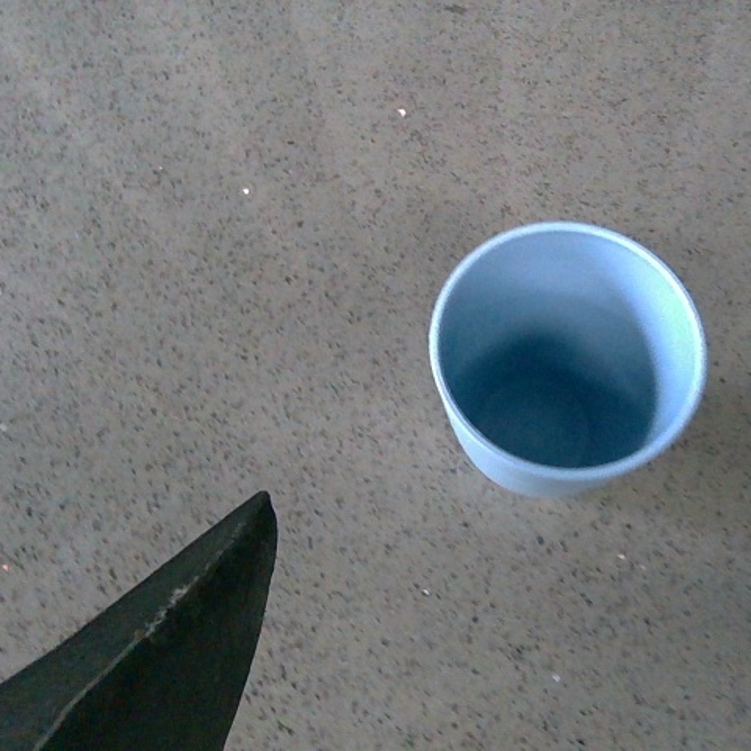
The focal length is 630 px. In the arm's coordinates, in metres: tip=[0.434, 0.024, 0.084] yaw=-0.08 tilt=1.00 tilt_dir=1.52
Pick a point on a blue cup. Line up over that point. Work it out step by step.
Blue cup: at (568, 340)
Where the gripper would land: (497, 626)
Gap right in the image: about 0.028 m
Gap up in the image: about 0.104 m
Image right, in the arm's axes = (cos(yaw), sin(yaw)) = (cos(-0.08), sin(-0.08)) = (0.997, -0.080)
Image up, in the arm's axes = (-sin(yaw), cos(yaw)) = (0.080, 0.997)
Move = gap right * image right + gap up * image up = 0.028 * (0.997, -0.080) + 0.104 * (0.080, 0.997) = (0.036, 0.101) m
Goal = tip + move = (0.434, 0.024) + (0.036, 0.101) = (0.470, 0.125) m
Length of the move = sqrt(0.036^2 + 0.101^2) = 0.107 m
Lined up already (within 0.02 m)? 0.107 >= 0.02, so no
